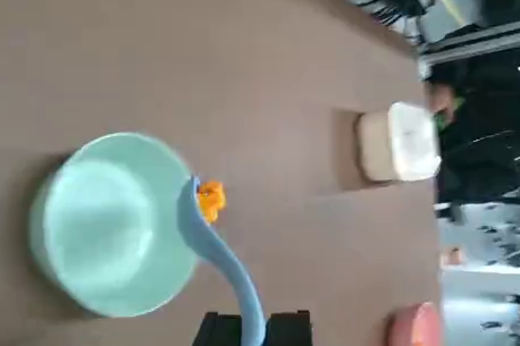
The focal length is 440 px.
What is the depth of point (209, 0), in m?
0.429
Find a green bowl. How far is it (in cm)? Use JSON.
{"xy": [112, 222], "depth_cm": 32.3}
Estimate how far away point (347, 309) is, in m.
0.619
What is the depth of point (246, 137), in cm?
46.2
